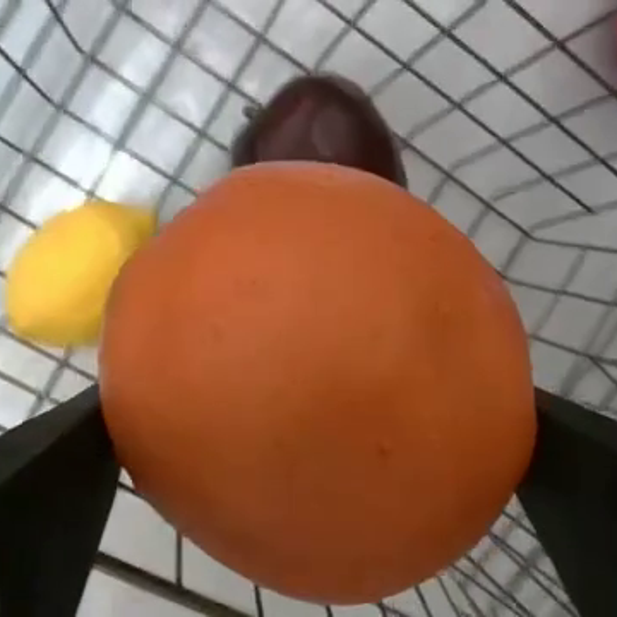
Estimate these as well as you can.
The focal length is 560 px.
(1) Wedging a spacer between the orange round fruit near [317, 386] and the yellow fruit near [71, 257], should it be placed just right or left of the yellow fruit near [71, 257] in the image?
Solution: Right
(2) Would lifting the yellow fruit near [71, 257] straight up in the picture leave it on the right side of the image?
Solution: No
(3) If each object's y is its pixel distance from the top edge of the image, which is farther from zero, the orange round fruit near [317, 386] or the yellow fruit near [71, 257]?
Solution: The orange round fruit
